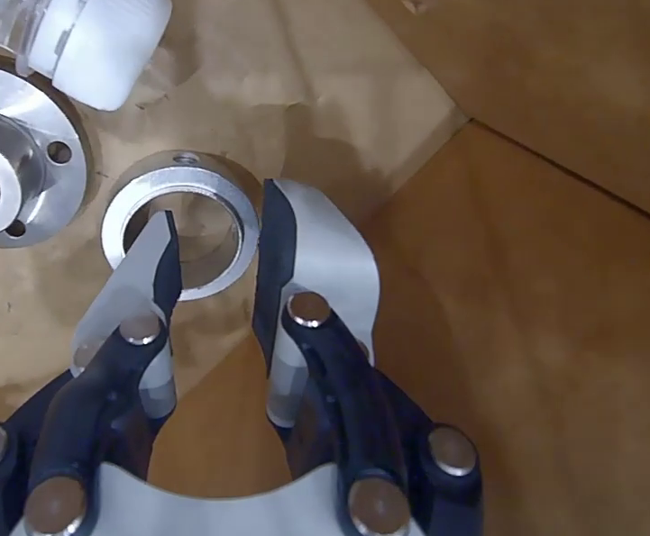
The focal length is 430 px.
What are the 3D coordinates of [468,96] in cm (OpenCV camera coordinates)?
(4.4, -5.0, 13.4)

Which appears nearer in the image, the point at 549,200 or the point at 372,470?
the point at 372,470

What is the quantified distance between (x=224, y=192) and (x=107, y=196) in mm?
40

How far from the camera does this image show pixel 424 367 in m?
0.125

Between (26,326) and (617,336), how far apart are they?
7.00 inches

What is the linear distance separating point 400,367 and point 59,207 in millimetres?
111

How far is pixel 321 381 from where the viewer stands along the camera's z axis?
0.246 ft

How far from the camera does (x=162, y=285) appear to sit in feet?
0.322

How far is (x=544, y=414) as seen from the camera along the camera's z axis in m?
0.101

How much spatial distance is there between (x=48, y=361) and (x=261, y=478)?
96mm

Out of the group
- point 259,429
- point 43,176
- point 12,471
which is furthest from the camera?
point 259,429

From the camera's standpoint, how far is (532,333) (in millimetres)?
110

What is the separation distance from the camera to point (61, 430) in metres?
0.066

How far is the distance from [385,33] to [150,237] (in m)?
0.093

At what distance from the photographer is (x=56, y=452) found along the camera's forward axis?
6.5cm

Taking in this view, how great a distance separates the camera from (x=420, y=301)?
5.32 inches

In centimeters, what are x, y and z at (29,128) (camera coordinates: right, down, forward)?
(-8.3, -3.7, 10.7)

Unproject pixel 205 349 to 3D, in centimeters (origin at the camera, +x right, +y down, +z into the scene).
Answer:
(-5.0, 3.6, 18.5)

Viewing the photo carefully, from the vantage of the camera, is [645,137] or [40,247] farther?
[40,247]

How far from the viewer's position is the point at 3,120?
0.335 feet

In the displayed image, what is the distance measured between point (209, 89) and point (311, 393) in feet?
0.298

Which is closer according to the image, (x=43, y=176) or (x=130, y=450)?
(x=130, y=450)

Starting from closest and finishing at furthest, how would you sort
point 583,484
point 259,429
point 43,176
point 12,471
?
point 12,471 → point 583,484 → point 43,176 → point 259,429
